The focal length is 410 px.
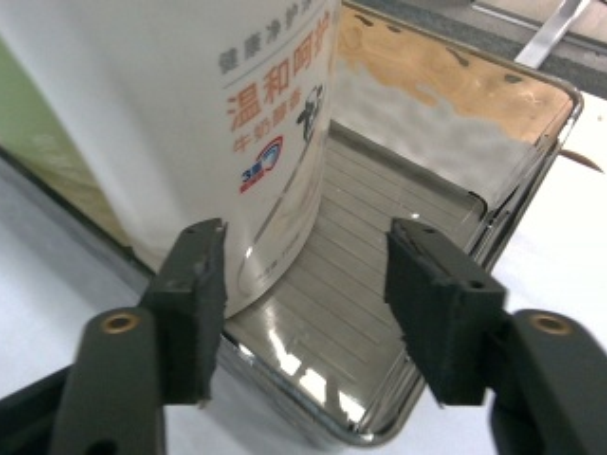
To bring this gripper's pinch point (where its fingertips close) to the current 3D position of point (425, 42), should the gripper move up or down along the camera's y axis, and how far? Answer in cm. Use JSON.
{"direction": "up", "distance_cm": 8.7}

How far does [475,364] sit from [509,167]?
0.15m

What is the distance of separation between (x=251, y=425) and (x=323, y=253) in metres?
0.09

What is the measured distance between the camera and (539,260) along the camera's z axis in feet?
0.69

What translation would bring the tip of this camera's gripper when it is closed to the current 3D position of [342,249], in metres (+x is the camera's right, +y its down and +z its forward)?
(0.019, 0.005, 0.095)

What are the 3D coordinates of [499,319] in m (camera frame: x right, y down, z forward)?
(0.033, 0.016, 0.073)

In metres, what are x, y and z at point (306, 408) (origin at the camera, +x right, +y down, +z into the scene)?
(0.000, 0.043, 0.099)

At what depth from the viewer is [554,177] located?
0.775 feet

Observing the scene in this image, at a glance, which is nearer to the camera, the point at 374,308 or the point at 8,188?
the point at 374,308

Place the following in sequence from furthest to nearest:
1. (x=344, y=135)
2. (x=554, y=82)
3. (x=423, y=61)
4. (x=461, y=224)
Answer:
1. (x=344, y=135)
2. (x=461, y=224)
3. (x=423, y=61)
4. (x=554, y=82)

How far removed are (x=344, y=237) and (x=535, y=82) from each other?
4.09 inches

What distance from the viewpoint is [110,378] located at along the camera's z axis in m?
0.05

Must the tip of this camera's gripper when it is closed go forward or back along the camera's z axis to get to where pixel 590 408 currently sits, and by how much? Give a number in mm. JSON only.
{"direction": "back", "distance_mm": 61}

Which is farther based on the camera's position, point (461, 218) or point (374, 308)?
point (461, 218)

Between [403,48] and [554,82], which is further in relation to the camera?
[403,48]

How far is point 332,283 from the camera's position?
7.79 inches

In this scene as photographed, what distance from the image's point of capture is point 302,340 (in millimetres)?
183

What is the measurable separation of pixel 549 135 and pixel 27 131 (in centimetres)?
19.2

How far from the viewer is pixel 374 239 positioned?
21.1cm

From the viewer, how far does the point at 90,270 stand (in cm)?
19.7

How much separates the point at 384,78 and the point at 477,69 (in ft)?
0.15

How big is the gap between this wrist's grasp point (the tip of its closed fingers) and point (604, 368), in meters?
0.07

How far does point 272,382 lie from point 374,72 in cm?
16.3

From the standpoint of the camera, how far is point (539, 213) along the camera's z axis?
0.22 metres

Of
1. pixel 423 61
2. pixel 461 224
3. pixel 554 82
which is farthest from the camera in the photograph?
pixel 461 224

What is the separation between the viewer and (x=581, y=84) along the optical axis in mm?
1230

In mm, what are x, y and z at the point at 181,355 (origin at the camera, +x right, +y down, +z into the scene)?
(-21, 22, 70)
